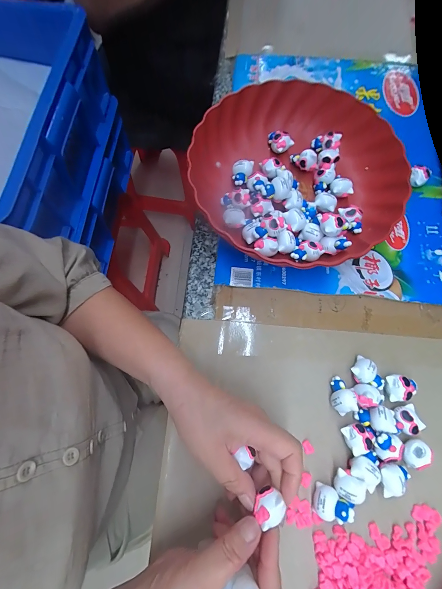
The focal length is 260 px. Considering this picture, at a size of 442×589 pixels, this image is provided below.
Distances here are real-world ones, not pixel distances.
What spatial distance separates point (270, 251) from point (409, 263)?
18.1 centimetres

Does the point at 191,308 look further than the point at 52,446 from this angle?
Yes

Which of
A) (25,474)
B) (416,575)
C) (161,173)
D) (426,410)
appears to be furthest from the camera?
(161,173)

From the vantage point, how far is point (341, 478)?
0.794ft

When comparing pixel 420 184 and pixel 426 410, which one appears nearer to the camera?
pixel 426 410

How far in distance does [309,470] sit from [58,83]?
1.900 ft

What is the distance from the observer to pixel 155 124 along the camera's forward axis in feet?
2.534

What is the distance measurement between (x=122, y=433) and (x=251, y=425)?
0.171m

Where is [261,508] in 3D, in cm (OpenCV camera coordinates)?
(3.1, 16.2, 19.9)

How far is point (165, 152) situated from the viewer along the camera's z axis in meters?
1.155

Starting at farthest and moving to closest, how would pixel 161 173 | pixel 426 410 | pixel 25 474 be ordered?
1. pixel 161 173
2. pixel 426 410
3. pixel 25 474

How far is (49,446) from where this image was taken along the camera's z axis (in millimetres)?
194

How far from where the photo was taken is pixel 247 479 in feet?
0.683

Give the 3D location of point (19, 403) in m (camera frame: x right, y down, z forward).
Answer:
(-0.134, 0.072, 0.176)

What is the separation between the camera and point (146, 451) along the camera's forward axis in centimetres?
39.2

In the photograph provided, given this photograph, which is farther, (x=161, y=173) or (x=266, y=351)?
(x=161, y=173)

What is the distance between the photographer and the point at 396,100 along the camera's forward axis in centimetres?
40.5

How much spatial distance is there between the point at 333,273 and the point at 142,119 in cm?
71.1

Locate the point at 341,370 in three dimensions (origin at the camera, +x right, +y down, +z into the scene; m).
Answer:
(0.129, 0.081, 0.283)

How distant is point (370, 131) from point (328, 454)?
37.9cm

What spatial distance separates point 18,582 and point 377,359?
34.0 centimetres

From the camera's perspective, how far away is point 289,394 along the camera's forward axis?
0.278 meters

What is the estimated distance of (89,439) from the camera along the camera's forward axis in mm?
228
